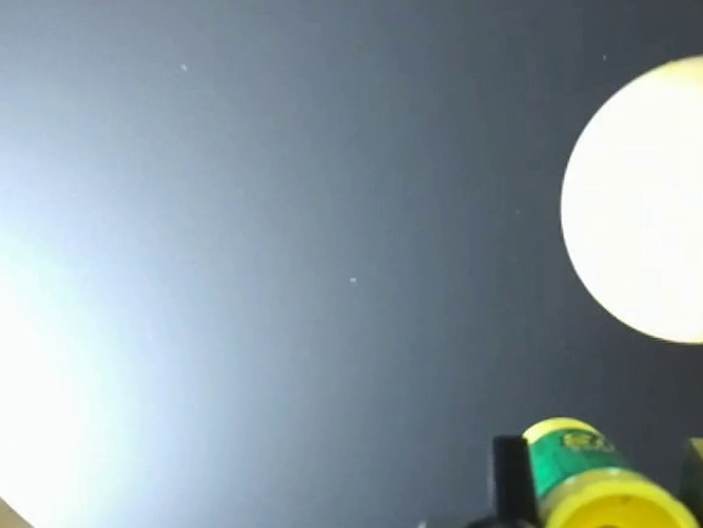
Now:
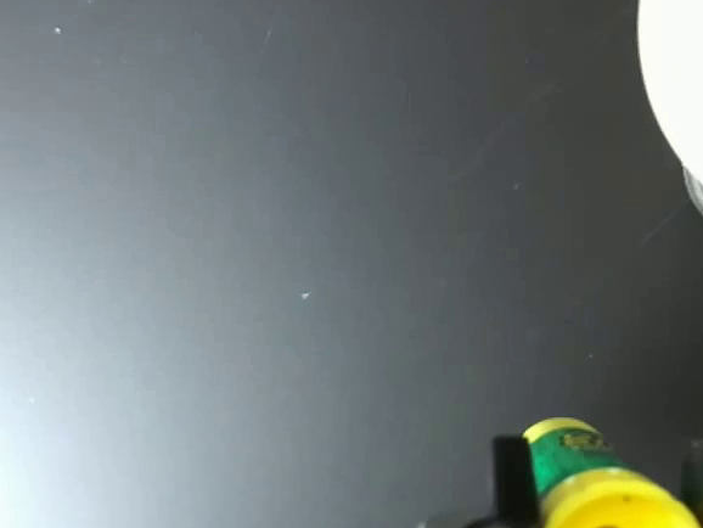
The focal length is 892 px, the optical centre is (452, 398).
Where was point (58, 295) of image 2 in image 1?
[172, 261]
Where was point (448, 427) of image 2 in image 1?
[451, 384]
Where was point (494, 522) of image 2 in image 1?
on the gripper
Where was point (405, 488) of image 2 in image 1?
[416, 425]
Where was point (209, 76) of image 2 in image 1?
[293, 107]
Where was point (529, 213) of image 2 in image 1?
[525, 231]
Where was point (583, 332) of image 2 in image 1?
[558, 323]
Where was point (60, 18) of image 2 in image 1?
[185, 56]
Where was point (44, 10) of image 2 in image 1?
[173, 48]
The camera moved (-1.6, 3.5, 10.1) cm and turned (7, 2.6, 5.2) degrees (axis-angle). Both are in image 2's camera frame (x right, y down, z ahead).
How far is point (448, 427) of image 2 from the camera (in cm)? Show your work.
In image 1: (451, 384)
Lens distortion: small
With the camera's turn undone = (451, 384) rotated by (-7, -2.6, -5.2) degrees = (414, 495)
Parallax in y = 495 - 427 = 68 px
Pixels from centre = 495 - 398 = 97 px
Depth = (focal length × move down - pixels from centre × move ahead) / parallax = (892 × 3.5 - 97 × 10.1) / 68 = (3122 - 979.7) / 68 = 2142.3 / 68 = 31.5 cm
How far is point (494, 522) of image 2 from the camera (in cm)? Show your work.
In image 1: it moves with the camera, so can't triangulate
Depth by eye ≈ 13.0 cm
